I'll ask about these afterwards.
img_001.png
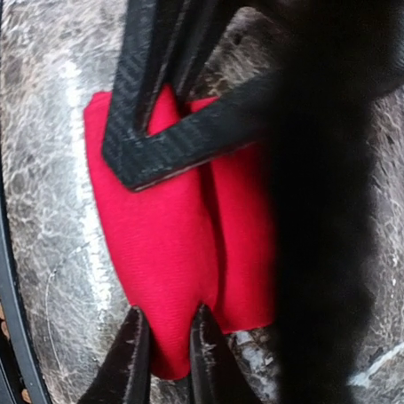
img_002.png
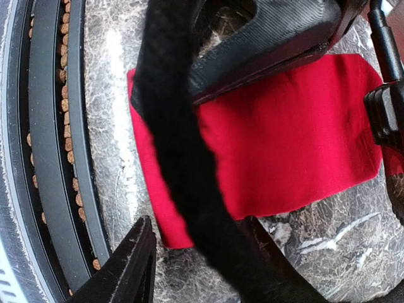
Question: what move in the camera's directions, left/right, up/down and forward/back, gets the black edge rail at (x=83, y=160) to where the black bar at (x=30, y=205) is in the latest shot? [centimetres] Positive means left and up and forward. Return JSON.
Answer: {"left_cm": 4.2, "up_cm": -2.8, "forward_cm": -0.1}

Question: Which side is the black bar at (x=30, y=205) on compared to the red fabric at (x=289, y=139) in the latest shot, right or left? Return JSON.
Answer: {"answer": "left"}

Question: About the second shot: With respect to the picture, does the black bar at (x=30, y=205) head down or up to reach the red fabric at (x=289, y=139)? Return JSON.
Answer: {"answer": "up"}

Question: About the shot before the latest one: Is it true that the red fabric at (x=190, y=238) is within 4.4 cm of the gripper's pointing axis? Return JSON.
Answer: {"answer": true}

